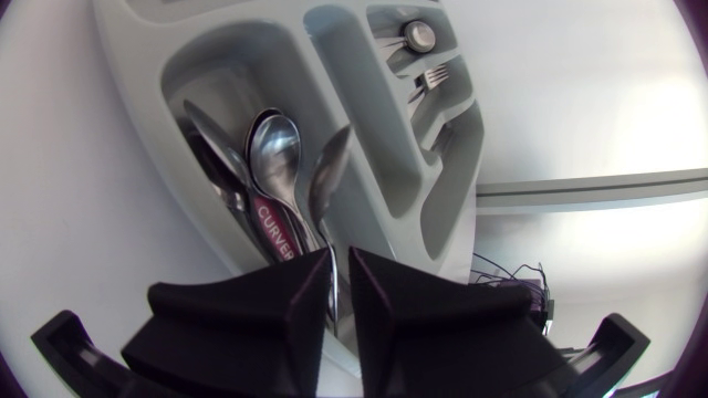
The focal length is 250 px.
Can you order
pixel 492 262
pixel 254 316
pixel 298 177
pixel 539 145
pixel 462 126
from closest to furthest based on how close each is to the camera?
1. pixel 254 316
2. pixel 298 177
3. pixel 462 126
4. pixel 539 145
5. pixel 492 262

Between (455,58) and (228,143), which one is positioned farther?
(455,58)

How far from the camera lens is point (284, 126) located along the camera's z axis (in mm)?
107

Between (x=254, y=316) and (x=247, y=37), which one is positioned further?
(x=247, y=37)

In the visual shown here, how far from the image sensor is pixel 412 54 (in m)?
0.266

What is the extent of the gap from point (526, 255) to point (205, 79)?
3.922ft

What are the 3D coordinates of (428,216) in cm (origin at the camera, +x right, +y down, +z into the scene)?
(7.6, 2.7, 21.7)

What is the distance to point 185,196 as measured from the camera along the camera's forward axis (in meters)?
0.066

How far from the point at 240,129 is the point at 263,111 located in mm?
18

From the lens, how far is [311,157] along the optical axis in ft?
0.387

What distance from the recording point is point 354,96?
0.143 m

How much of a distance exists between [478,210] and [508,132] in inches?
10.56

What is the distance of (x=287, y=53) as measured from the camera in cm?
9.3

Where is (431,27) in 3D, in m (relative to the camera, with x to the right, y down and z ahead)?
(0.116, -0.210, 0.269)

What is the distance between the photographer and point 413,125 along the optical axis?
242 mm

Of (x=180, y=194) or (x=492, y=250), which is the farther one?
(x=492, y=250)

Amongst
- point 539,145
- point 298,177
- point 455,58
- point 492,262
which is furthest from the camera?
point 492,262

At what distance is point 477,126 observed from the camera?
1.043 feet

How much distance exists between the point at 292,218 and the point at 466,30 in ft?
1.923

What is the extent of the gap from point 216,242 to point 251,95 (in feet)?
0.233

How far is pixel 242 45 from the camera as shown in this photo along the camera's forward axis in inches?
3.47

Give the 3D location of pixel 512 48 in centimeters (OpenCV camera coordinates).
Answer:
(38.7, -31.8, 41.6)

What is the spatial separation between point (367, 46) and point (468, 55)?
0.523 meters
